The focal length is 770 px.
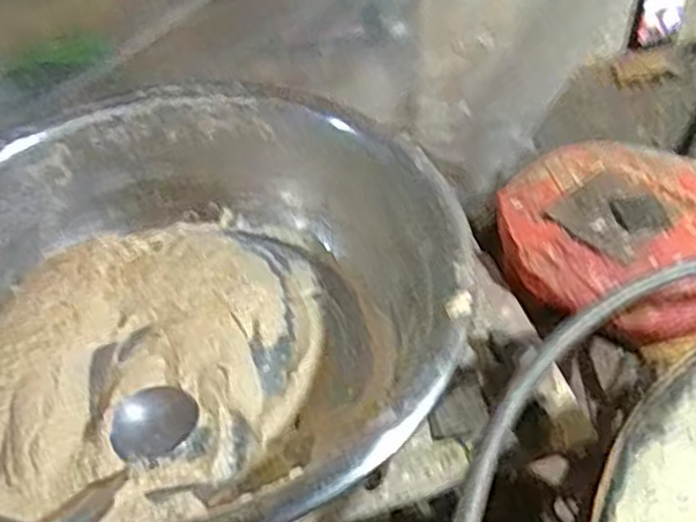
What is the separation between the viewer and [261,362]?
896mm

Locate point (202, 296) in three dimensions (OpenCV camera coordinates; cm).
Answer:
(-17.4, 4.1, 93.7)

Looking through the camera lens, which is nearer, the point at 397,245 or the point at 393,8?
the point at 397,245

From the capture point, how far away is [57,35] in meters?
1.065

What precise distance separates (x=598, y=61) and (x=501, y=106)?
6.62 inches

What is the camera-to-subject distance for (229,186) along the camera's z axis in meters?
1.020

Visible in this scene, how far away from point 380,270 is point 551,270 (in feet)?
0.678

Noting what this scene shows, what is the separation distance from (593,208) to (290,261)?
1.294ft

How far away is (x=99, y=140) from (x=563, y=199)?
59.2 cm

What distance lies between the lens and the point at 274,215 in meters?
1.030

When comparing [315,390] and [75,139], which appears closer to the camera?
[315,390]

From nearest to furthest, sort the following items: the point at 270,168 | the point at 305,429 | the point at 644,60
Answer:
the point at 305,429 < the point at 270,168 < the point at 644,60

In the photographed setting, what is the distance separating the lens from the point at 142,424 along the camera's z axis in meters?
0.827

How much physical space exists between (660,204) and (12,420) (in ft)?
2.598

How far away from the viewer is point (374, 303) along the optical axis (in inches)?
37.47

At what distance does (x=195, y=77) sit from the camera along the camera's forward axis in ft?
3.249

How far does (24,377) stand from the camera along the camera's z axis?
870 millimetres

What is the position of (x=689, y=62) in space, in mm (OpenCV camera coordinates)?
(554, -321, 1213)

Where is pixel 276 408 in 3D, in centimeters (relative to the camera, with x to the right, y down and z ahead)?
(-7.7, 15.8, 84.9)

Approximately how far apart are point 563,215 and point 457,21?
319 mm

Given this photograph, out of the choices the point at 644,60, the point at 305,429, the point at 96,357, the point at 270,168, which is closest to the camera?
the point at 305,429

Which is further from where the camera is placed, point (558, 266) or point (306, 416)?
point (558, 266)

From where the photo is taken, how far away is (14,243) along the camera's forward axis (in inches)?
36.86
